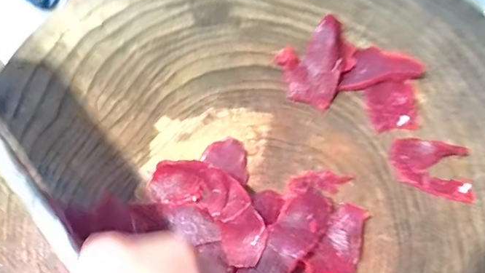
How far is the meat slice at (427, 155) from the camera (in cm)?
29.7
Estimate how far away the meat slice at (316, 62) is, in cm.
30.8
